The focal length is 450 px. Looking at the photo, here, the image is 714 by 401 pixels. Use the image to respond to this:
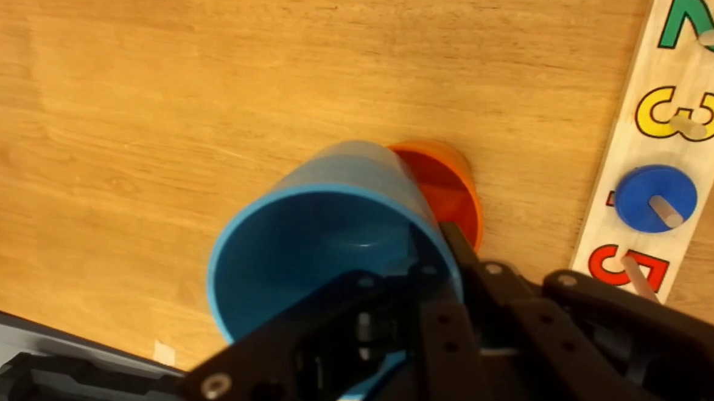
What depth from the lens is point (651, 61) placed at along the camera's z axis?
232 mm

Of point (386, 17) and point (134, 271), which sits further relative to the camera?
point (134, 271)

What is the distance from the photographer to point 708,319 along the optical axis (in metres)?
0.268

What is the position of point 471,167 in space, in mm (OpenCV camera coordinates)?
(73, -21, 286)

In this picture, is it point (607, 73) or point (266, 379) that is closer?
point (266, 379)

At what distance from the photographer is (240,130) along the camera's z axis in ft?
1.092

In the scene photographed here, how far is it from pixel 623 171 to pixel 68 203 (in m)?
0.448

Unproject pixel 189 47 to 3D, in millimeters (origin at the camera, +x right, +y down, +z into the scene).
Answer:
(-122, -112, 326)

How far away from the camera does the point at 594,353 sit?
86 mm

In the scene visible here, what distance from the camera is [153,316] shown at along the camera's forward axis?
0.424 meters

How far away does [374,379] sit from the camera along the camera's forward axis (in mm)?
121

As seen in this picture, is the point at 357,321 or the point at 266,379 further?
the point at 357,321

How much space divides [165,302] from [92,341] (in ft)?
0.416

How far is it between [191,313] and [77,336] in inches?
6.46

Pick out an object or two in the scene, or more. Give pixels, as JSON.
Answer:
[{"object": "blue cup", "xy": [358, 165]}]

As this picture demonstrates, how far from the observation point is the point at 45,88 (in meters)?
0.382

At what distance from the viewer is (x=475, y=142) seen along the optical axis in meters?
0.281

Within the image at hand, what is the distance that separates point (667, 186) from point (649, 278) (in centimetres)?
6.1
